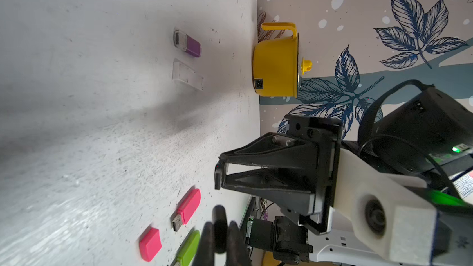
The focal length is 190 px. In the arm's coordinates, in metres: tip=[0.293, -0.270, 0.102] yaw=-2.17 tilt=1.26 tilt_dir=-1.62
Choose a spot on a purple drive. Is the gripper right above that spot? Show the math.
Purple drive: pixel (183, 42)
Spot straight below the gripper: (97, 205)
Offset right in the picture ~ 0.085 m
Offset up in the picture ~ 0.138 m
Picture right, in the arm's axes = (cos(yaw), sin(yaw)) = (cos(-2.17), sin(-2.17)) = (-0.564, -0.826)
Picture up, in the arm's axes = (-sin(yaw), cos(yaw)) = (0.826, -0.564)
Move = offset right * picture right + offset up * picture up = 0.085 * (-0.564, -0.826) + 0.138 * (0.826, -0.564) = (0.066, -0.148) m
New position = tip + move = (0.293, -0.270) + (0.066, -0.148) = (0.359, -0.418) m
Length of the move = sqrt(0.066**2 + (-0.148)**2) = 0.162 m
Lined up (within 0.02 m)? 0.162 >= 0.02, so no
